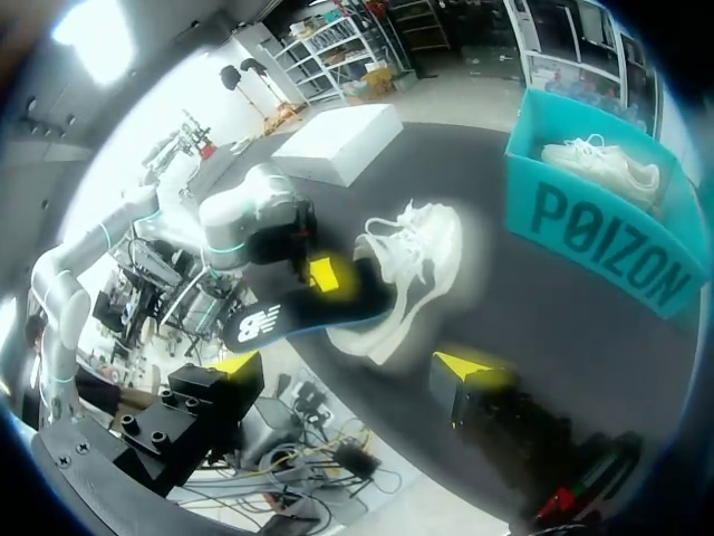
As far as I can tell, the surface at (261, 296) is 56.1 cm from the camera.
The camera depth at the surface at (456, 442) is 23.2 cm.
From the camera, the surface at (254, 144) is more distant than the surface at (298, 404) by 44.6 cm.
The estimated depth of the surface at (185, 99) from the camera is 261.8 cm.
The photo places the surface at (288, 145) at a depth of 73.8 cm.
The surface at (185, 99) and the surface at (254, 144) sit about 335.5 cm from each other.
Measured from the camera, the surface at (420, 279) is 31.4 cm away.
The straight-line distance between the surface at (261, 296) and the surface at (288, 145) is 54.1 cm.
